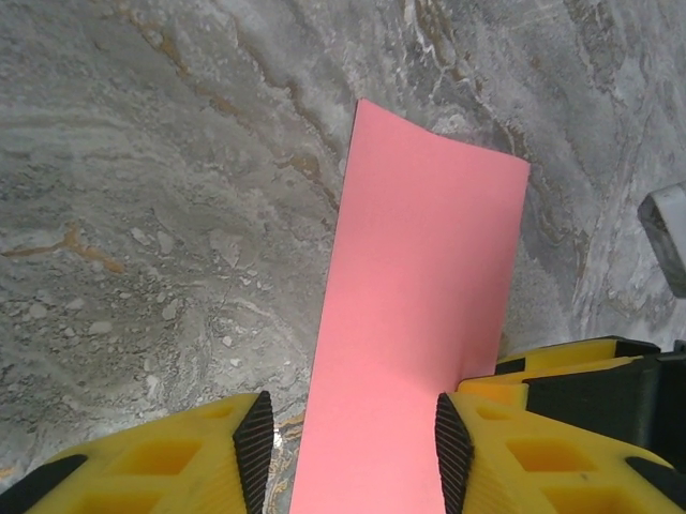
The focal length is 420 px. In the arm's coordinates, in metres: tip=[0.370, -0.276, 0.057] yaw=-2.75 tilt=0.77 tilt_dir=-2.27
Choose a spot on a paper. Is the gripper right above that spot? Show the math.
Paper: pixel (423, 278)
Spot straight below the gripper: (264, 365)
Gap right in the image: about 0.069 m
Gap up in the image: about 0.018 m
Image right, in the arm's axes = (cos(yaw), sin(yaw)) = (cos(-2.75), sin(-2.75)) = (-0.924, -0.382)
Image up, in the arm's axes = (-sin(yaw), cos(yaw)) = (0.382, -0.924)
Move = gap right * image right + gap up * image up = 0.069 * (-0.924, -0.382) + 0.018 * (0.382, -0.924) = (-0.057, -0.043) m
Goal = tip + move = (0.370, -0.276) + (-0.057, -0.043) = (0.313, -0.319) m
Distance to move = sqrt((-0.057)^2 + (-0.043)^2) = 0.071 m
Lined up (within 0.02 m)? 0.071 >= 0.02, so no
